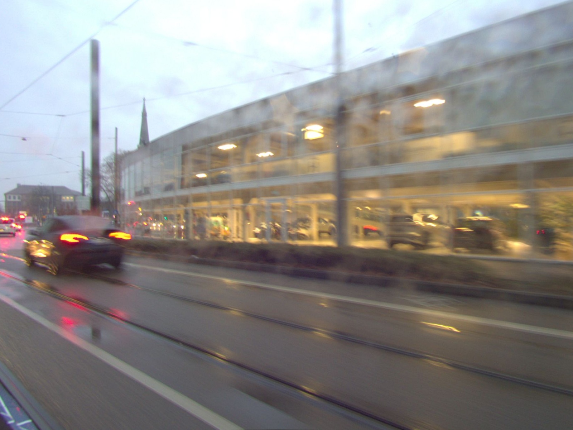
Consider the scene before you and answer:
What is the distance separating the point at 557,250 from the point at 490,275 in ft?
14.1

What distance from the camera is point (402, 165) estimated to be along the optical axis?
1281cm

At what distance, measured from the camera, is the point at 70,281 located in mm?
8814

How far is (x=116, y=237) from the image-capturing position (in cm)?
916

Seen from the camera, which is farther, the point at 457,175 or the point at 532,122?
the point at 457,175

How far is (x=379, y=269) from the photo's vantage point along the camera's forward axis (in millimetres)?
8621

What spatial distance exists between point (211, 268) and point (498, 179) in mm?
9858

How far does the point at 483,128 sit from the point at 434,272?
6.13 metres

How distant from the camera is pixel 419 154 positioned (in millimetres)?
12473

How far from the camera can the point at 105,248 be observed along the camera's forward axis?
9.02m

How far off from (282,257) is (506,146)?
7373 mm

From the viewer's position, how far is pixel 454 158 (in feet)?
38.6

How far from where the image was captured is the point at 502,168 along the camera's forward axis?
11.3 meters

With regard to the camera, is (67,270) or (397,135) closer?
(67,270)

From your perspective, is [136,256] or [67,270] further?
[136,256]

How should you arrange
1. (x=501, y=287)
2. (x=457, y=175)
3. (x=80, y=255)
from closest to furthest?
1. (x=501, y=287)
2. (x=80, y=255)
3. (x=457, y=175)

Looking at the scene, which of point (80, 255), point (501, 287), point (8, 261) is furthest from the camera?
point (8, 261)

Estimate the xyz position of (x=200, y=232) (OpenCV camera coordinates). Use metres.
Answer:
(-5.61, 1.07, 23.05)

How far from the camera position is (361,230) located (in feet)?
54.2

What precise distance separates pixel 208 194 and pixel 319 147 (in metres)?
7.74

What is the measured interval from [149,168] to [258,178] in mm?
16382

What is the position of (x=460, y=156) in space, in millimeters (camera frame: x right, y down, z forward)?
(5611, -1851, 11671)

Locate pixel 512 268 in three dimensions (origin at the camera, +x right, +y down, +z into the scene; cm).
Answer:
(656, 150, 1056)
